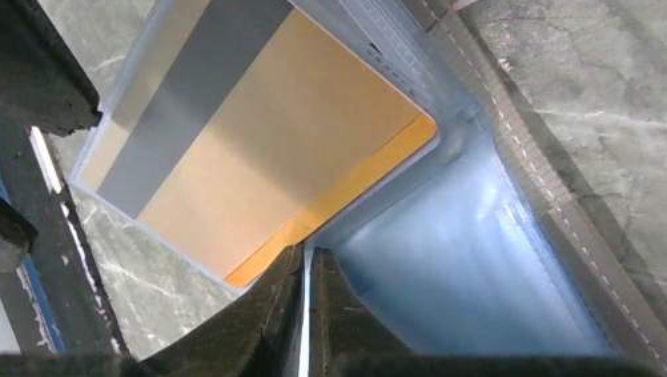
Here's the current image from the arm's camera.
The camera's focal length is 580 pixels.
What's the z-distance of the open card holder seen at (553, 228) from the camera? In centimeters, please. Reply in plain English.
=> Along the camera's viewing axis, the open card holder seen at (553, 228) is 11.3 centimeters out.
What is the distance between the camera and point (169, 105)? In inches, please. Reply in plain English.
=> The depth of point (169, 105) is 5.3 inches.
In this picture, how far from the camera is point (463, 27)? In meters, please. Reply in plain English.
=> The range from the camera to point (463, 27) is 0.116 meters.
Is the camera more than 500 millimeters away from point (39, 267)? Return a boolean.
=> False
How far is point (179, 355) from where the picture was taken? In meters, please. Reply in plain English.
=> From the viewpoint of this photo, point (179, 355) is 0.079 meters away.
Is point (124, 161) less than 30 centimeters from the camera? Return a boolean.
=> True
